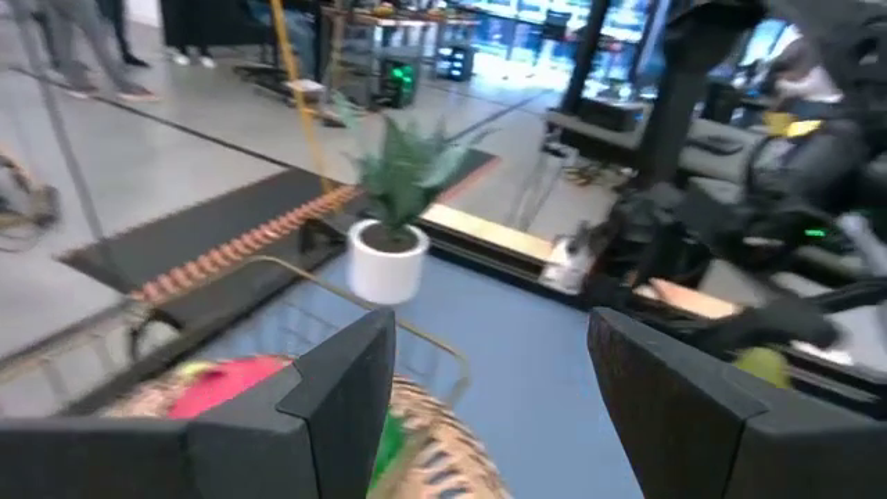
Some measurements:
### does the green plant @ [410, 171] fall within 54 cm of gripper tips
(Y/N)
Y.

